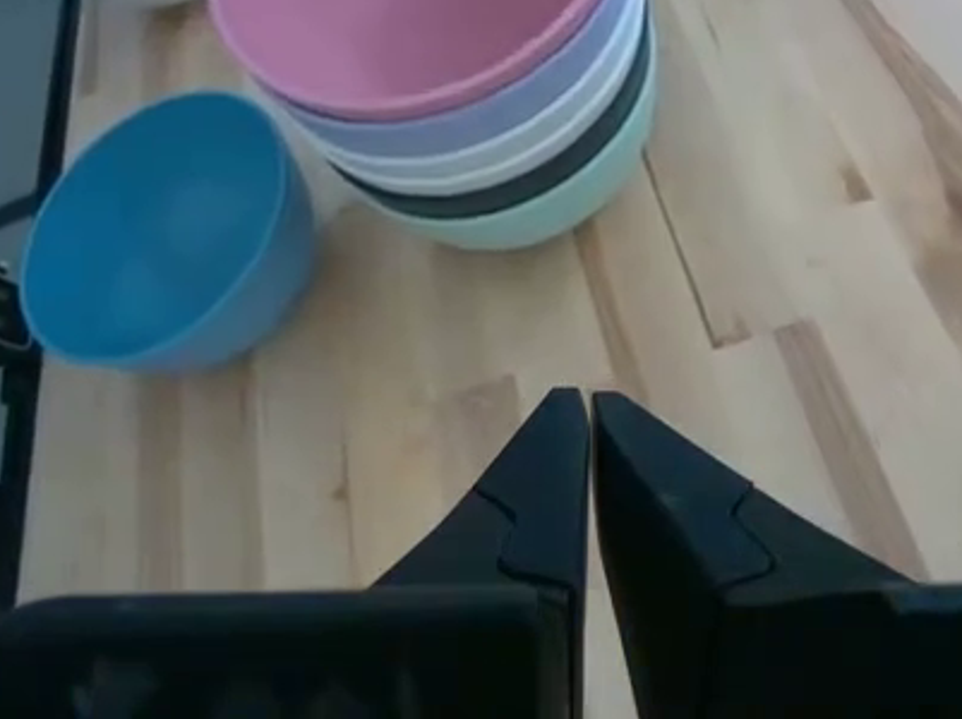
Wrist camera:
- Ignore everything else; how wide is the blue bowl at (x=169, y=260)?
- around 0.145 m
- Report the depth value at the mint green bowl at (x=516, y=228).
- around 0.318 m
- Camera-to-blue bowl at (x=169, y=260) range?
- around 0.428 m
